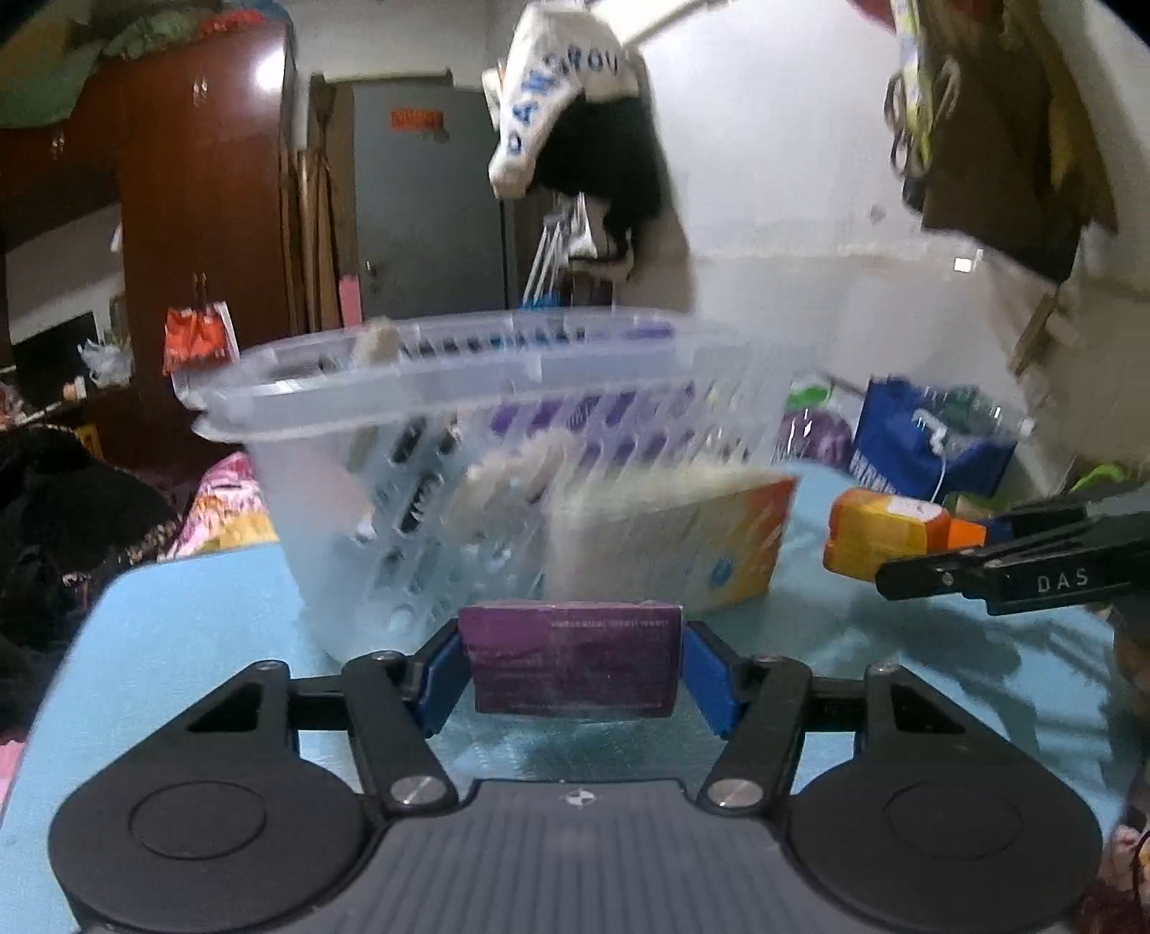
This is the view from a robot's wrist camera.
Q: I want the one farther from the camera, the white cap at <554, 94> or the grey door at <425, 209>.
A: The grey door is deeper.
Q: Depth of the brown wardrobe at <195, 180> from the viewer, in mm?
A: Looks like 1468 mm.
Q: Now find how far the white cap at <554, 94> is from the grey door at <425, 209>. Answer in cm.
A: Best guess: 152.5 cm.
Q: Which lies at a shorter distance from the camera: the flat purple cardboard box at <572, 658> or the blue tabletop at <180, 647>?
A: The flat purple cardboard box, by the look of it.
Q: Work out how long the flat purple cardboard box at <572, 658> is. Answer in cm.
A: It comes to about 5.6 cm.
